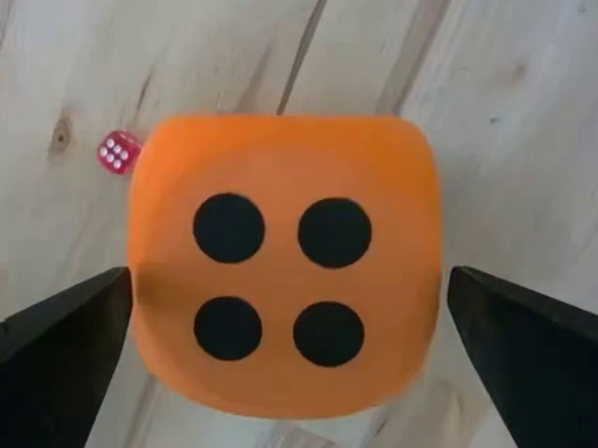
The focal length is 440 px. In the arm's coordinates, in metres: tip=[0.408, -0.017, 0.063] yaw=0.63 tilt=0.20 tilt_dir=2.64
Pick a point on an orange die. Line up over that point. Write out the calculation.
Orange die: pixel (282, 270)
Going straight down, the gripper lands at: (293, 282)
Gap right in the picture ≈ -0.003 m
Gap up in the picture ≈ 0.002 m
Picture right, in the arm's axes = (cos(yaw), sin(yaw)) = (cos(0.63), sin(0.63)) = (0.808, 0.589)
Picture up, in the arm's axes = (-sin(yaw), cos(yaw)) = (-0.589, 0.808)
Move = gap right · picture right + gap up · picture up = -0.003 · (0.808, 0.589) + 0.002 · (-0.589, 0.808) = (-0.004, 0.000) m
New position = tip + move = (0.408, -0.017) + (-0.004, 0.000) = (0.404, -0.017) m
Distance to move = √((-0.004)² + 0.000²) = 0.004 m
Lined up before moving (within 0.02 m)? 0.004 < 0.02, so yes
